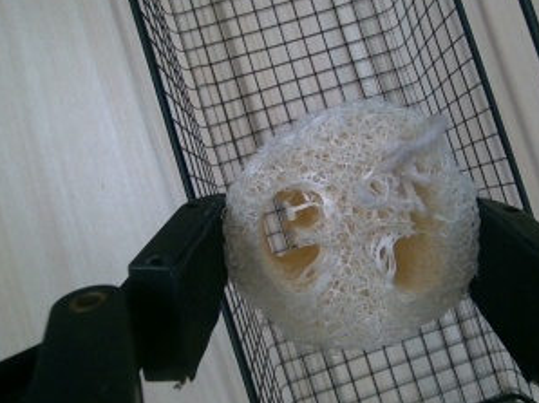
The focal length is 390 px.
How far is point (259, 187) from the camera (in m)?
0.085
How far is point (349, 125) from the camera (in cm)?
8.3
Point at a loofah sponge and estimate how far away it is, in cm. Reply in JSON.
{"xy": [351, 214], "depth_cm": 8.3}
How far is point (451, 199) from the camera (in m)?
0.086
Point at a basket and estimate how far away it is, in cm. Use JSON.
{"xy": [272, 46], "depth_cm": 26.0}
